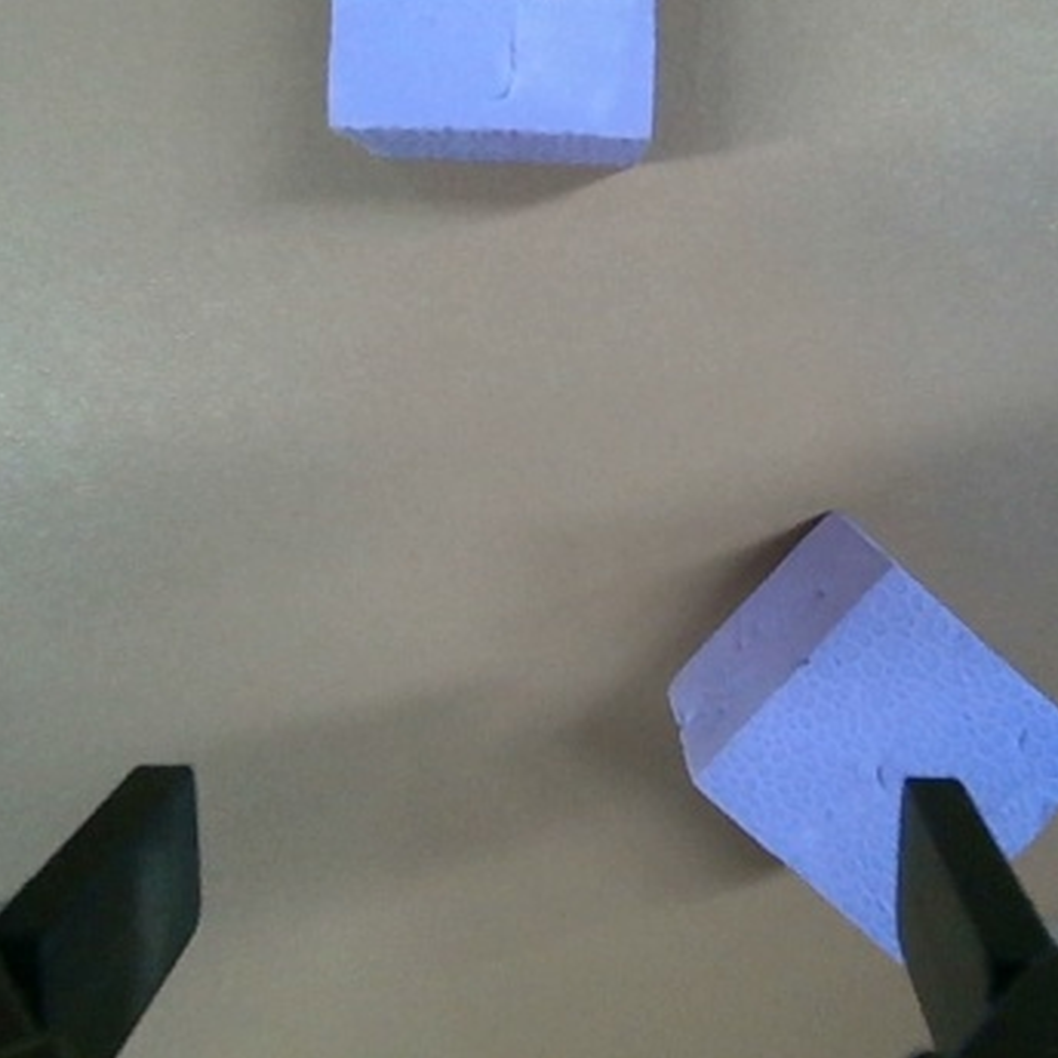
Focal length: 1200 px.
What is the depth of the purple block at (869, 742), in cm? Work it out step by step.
Physical span ≈ 5.7 cm
Opposite edges: (772, 850), (970, 631)
Span in pixels = sqrt((970 - 772)^2 + (850 - 631)^2) = 295 px
Depth = focal length * physical span / span in pixels = 1200 * 5.7 / 295 = 23.2 cm
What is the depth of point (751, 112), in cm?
27.7
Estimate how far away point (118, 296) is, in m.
0.275
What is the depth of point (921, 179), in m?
0.279
